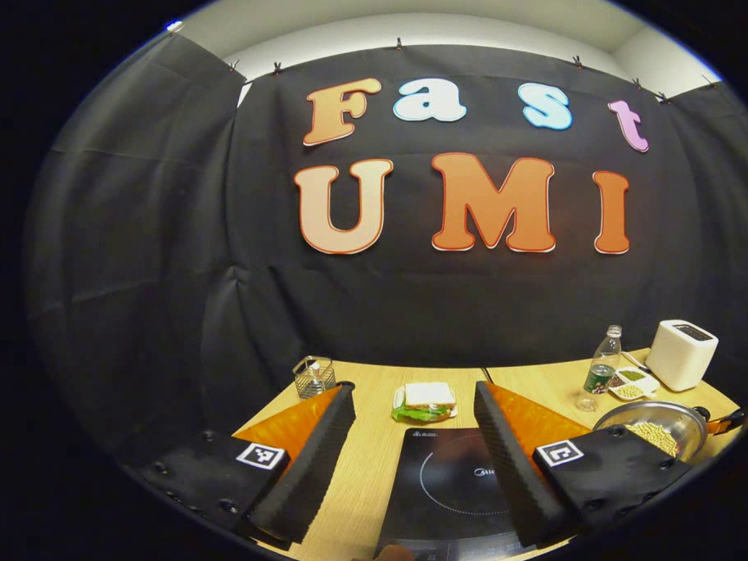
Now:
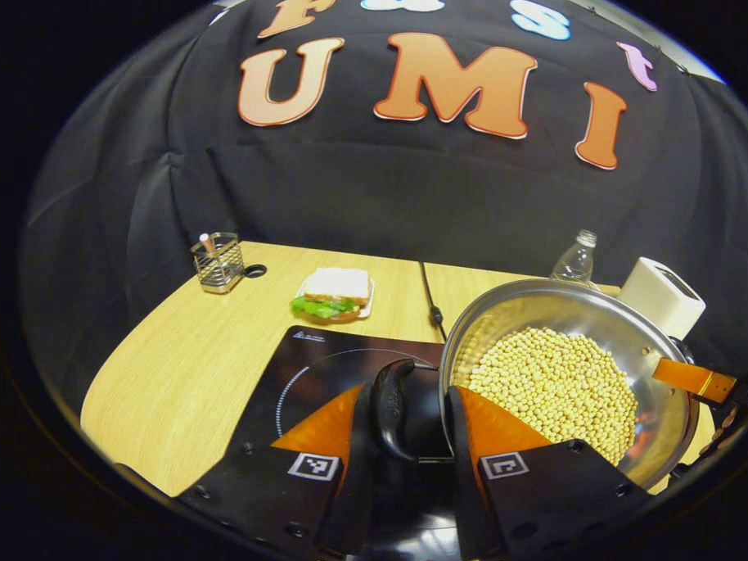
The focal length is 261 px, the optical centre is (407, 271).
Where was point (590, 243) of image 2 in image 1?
[617, 334]
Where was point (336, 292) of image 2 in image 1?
[431, 402]
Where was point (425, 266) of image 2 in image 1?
[487, 370]
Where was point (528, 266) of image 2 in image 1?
[570, 355]
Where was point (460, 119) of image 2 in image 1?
[502, 243]
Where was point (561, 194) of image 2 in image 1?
[587, 288]
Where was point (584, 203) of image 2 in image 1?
[607, 288]
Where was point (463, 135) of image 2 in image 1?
[505, 256]
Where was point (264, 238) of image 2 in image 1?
[336, 356]
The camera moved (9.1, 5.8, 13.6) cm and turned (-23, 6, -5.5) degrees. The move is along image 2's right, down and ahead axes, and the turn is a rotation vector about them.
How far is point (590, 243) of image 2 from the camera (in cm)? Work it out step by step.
In image 1: (617, 334)
Lens distortion: too large to triangulate
Depth ≈ 30.0 cm
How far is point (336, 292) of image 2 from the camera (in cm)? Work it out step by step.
In image 1: (431, 402)
Lens distortion: too large to triangulate
Depth ≈ 41.3 cm
